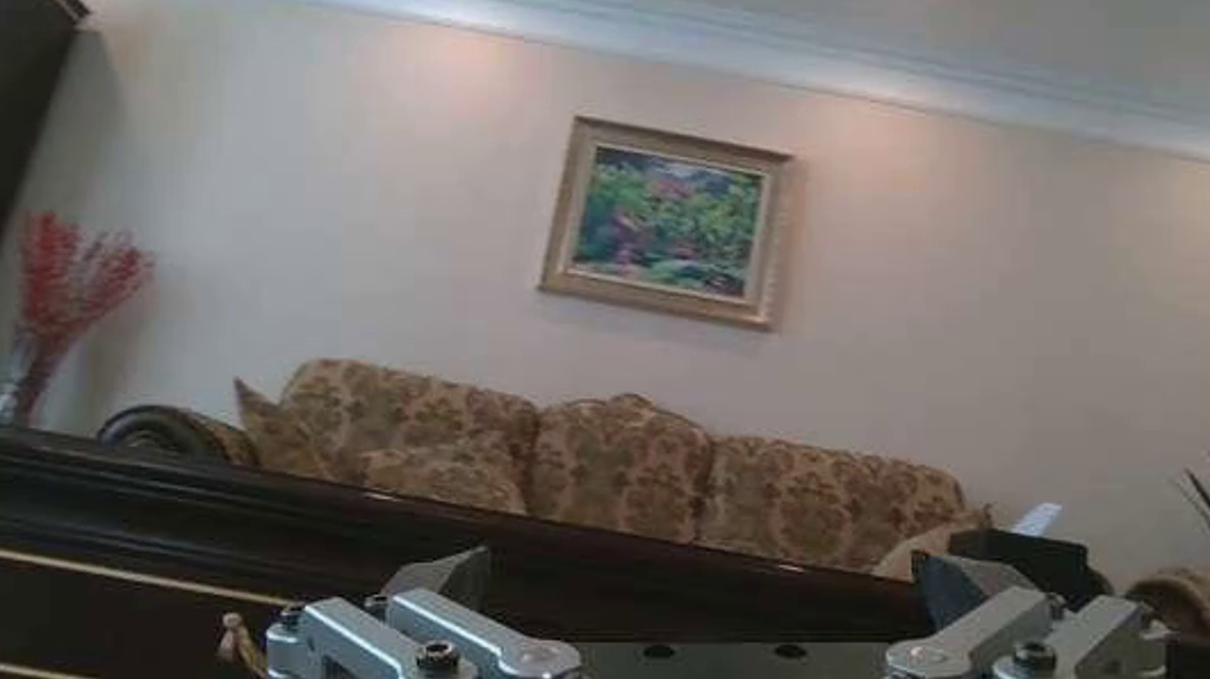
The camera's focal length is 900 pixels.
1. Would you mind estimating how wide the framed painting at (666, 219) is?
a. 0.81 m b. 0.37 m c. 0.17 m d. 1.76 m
a
